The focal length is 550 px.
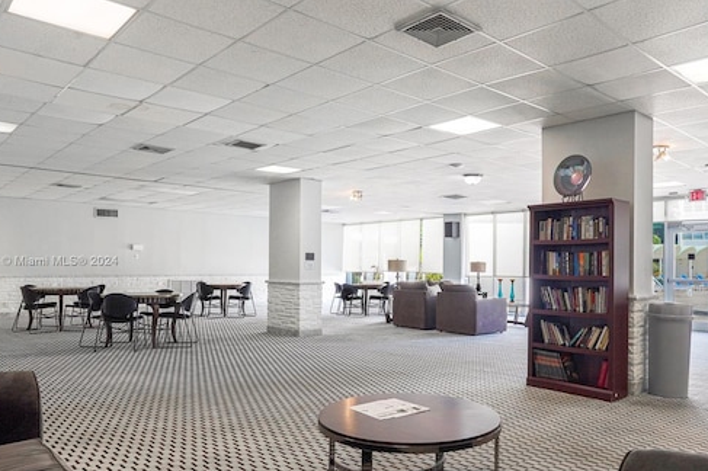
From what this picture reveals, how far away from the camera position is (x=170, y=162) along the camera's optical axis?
8997 millimetres

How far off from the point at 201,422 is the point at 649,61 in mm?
4572

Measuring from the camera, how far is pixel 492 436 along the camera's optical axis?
255 cm

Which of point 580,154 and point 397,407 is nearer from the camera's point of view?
point 397,407

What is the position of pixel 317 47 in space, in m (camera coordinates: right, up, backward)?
(-0.26, 1.42, -4.23)

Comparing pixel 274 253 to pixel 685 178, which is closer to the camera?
pixel 685 178

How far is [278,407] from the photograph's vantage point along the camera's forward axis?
15.9 ft

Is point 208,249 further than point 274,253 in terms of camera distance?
Yes

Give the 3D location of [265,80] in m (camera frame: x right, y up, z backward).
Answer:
(-0.78, 1.37, -5.01)

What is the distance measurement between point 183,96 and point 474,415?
4219 millimetres

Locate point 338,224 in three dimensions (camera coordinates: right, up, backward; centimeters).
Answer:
(-55, 39, -2015)

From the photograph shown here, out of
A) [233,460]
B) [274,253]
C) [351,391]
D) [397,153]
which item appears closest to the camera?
[233,460]

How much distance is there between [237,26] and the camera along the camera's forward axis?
3.91 meters

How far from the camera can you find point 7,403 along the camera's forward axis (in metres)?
2.58

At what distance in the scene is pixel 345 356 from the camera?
758 cm

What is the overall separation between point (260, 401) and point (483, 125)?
3852 millimetres

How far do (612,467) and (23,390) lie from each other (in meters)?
3.35

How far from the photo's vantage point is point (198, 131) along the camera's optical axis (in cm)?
695

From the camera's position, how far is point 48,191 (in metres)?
12.7

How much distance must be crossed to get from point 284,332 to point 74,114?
5268 mm

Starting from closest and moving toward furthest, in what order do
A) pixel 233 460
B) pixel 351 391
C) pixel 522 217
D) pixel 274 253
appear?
1. pixel 233 460
2. pixel 351 391
3. pixel 274 253
4. pixel 522 217

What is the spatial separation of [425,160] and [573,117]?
288cm

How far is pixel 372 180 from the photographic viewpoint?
1035 cm
